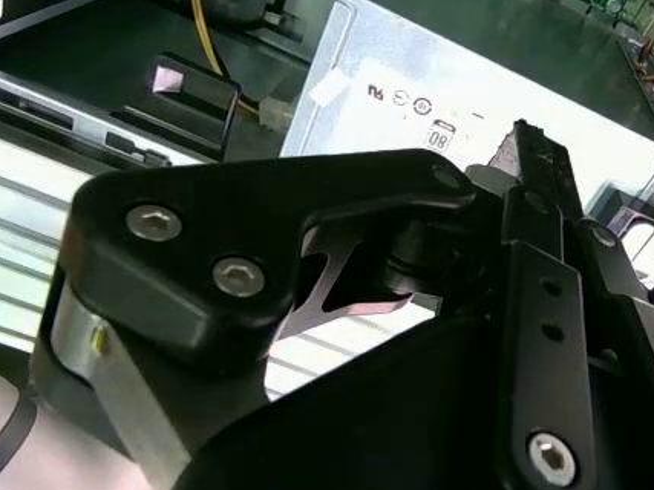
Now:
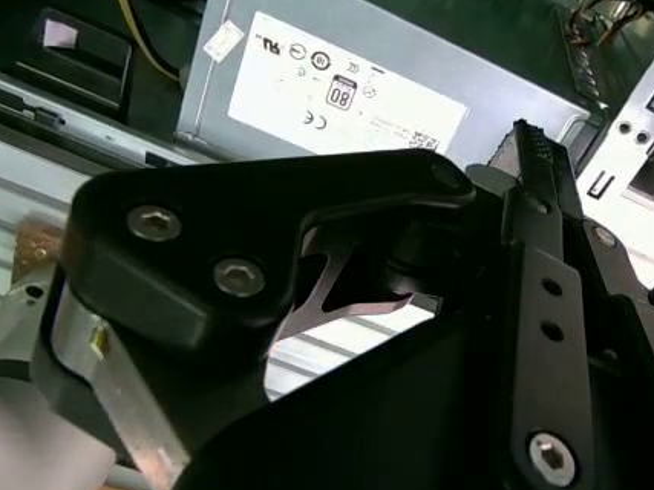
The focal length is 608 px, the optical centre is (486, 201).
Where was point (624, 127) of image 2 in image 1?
out of view
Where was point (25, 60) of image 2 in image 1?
[133, 104]
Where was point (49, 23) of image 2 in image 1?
[160, 70]
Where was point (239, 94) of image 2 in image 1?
[340, 136]
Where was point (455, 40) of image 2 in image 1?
[553, 87]
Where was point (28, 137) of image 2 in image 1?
hidden
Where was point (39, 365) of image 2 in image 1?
on the gripper
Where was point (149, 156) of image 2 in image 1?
hidden
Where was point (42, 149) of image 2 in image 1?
hidden
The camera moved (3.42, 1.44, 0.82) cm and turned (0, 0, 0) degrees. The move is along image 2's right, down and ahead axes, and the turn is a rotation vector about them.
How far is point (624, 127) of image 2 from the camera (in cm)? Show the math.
Same point in image 1: out of view, so can't triangulate
Depth ≈ 20.3 cm
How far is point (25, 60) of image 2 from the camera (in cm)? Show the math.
Same point in image 1: (133, 104)
Lens distortion: too large to triangulate
Depth ≈ 21.2 cm
